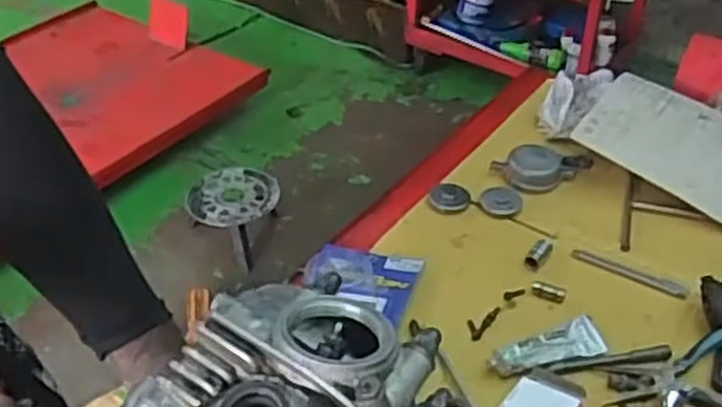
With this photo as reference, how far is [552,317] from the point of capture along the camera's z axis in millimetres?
936

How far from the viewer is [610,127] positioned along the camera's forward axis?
111.1 cm

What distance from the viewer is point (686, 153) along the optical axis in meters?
1.101

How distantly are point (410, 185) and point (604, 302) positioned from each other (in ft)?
0.971

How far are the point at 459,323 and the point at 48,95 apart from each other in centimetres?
175.2

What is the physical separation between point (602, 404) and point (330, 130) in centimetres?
168.7

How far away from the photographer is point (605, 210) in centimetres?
107.4

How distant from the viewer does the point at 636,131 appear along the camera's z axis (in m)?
1.111

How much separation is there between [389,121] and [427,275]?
1.576 meters

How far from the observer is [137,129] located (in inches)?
90.05

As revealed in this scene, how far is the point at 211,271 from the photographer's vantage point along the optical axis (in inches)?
78.83

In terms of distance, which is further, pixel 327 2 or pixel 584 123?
pixel 327 2

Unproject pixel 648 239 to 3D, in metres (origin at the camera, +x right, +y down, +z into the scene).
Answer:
(0.357, 0.045, 1.034)

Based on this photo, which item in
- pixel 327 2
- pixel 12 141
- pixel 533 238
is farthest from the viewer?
pixel 327 2

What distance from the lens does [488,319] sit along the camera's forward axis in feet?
3.049

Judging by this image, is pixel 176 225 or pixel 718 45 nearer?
pixel 718 45

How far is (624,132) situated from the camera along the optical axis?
1.108 m

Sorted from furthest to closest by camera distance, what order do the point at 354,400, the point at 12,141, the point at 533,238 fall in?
the point at 533,238 > the point at 12,141 > the point at 354,400

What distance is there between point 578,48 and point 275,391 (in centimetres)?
221.7

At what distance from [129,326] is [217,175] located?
4.704 ft

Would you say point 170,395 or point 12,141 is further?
point 12,141

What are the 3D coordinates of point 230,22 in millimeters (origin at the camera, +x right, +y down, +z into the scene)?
(-451, -622, 2890)

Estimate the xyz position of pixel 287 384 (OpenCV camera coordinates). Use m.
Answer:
(-0.032, 0.079, 0.368)
